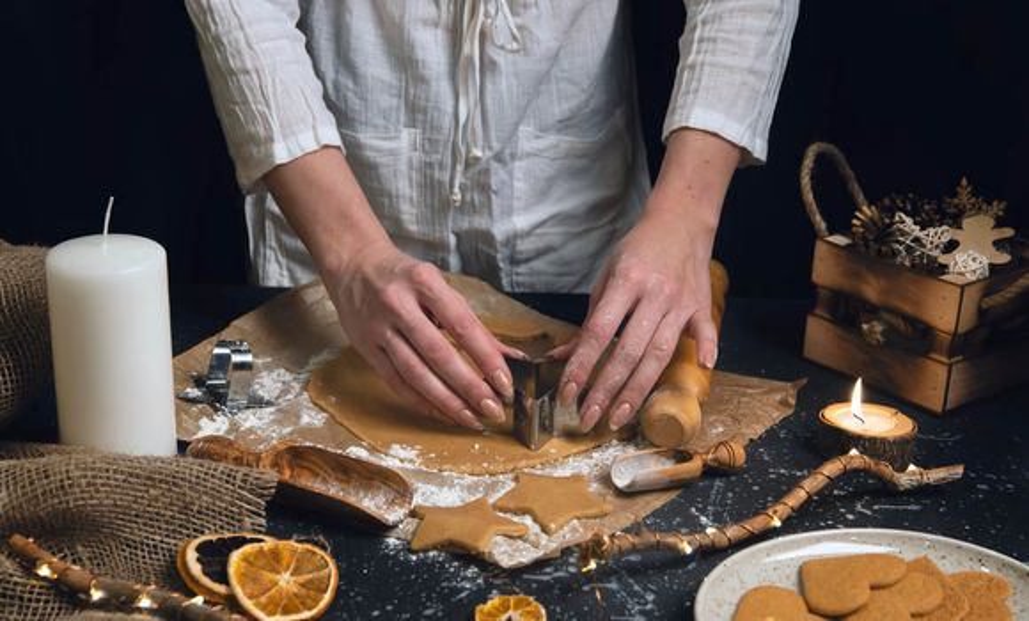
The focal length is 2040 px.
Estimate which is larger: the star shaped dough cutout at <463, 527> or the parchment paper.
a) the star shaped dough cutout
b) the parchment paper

b

